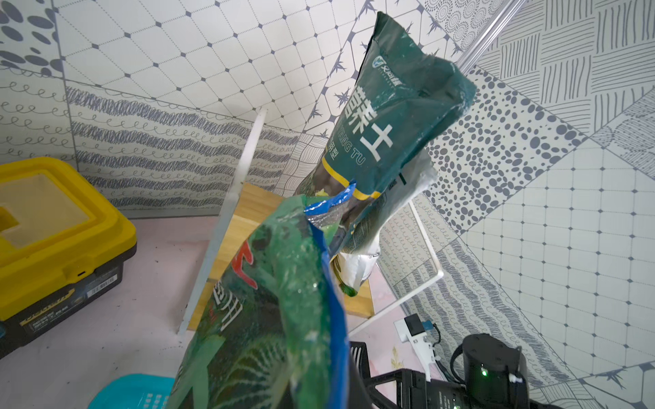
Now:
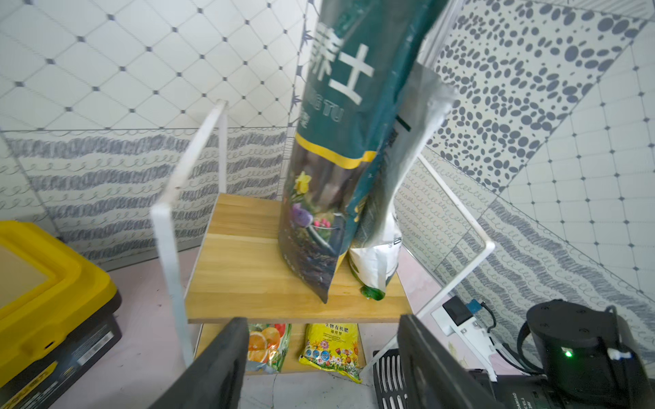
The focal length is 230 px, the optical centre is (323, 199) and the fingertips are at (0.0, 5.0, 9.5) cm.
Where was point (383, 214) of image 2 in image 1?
[373, 234]
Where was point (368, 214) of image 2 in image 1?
[360, 230]
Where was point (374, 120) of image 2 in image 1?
[385, 175]
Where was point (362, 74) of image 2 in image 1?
[384, 142]
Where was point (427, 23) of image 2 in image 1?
[431, 135]
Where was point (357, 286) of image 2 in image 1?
[336, 282]
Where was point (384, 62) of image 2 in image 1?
[400, 143]
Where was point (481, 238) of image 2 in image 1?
[435, 267]
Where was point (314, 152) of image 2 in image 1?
[335, 179]
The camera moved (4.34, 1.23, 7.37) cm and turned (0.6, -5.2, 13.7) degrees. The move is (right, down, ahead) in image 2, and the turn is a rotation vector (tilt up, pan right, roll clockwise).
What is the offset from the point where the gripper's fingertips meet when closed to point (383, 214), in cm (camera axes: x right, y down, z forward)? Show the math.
In image 1: (373, 234)
Lens distortion: small
Corrected for the turn = (373, 234) rotated by (-0.6, 5.2, -13.7) degrees = (403, 222)
Parallax in x = 403 - 383 = 20 px
Pixels from centre = 403 - 323 = 80 px
Depth = (focal length * move right - pixels from centre * move ahead) / parallax = (230 * 4.34 - 80 * 7.37) / 20 = (998.2 - 589.6) / 20 = 408.6 / 20 = 20.4 cm
Right of the camera = (x - centre x) * depth / focal length = (383 - 323) * 20.4 / 230 = 5.3 cm
Down from the camera = (y - centre y) * depth / focal length = (214 - 199) * 20.4 / 230 = 1.3 cm
From the fingertips = (right, down, depth) - fingertips = (5.3, 1.3, 20.4) - (0.0, 5.0, 9.5) = (5.3, -3.7, 10.9) cm
Would the fingertips close on that exact spot? no
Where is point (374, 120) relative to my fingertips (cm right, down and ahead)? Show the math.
In image 1: (385, 175)
Lens distortion: small, but non-square pixels can throw off triangulation
Depth ~ 15.8 cm
Right of the camera ~ 3.5 cm
Down from the camera ~ -5.1 cm
From the fingertips = (right, down, depth) - fingertips = (3.5, -5.1, 15.8) - (0.0, 5.0, 9.5) = (3.5, -10.1, 6.3) cm
Would the fingertips close on that exact spot? no
